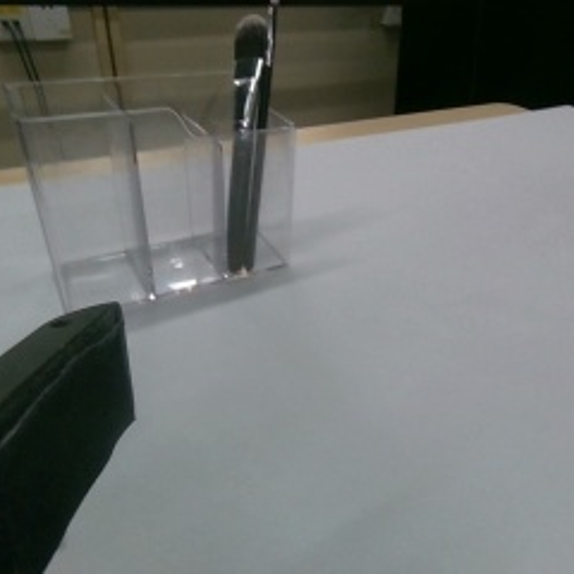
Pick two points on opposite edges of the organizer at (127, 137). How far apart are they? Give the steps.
Actual size ≈ 12.4 cm
Edge pixels: (33, 197), (293, 176)
Apparent size = √((293 − 33)² + (197 − 176)²) = 261 px
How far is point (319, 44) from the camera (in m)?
1.67
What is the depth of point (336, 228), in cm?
35.6
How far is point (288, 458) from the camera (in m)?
0.20
